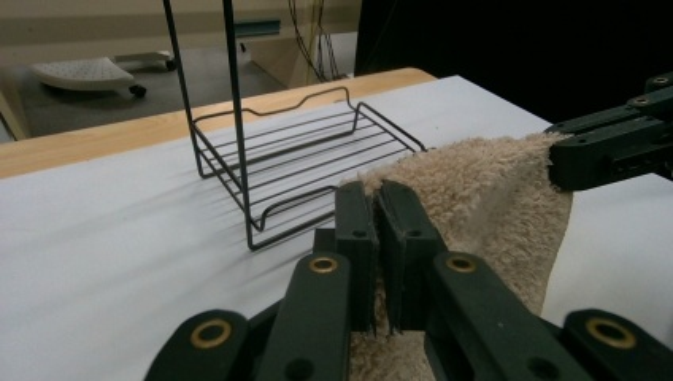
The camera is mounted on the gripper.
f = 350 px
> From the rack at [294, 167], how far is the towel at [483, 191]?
0.272 m.
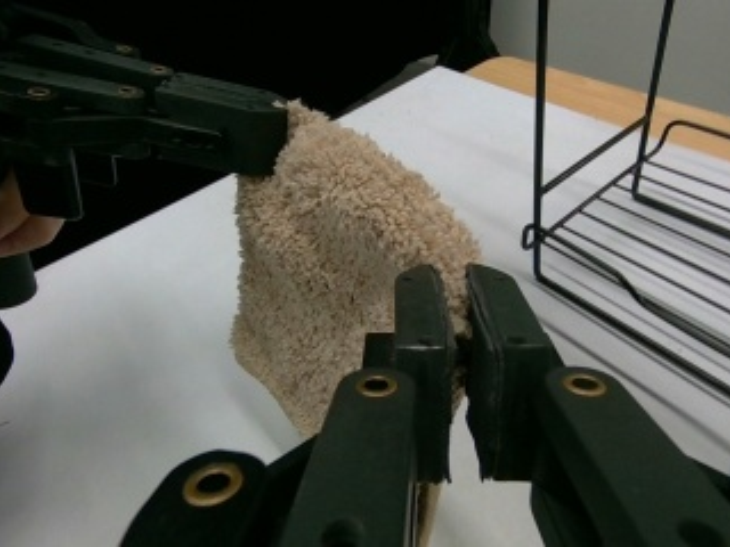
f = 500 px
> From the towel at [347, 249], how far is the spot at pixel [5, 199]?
0.123 m.
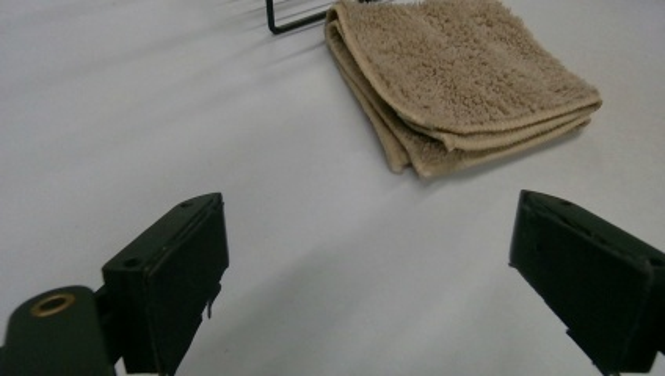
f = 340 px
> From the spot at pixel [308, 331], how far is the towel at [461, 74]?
0.162 m.
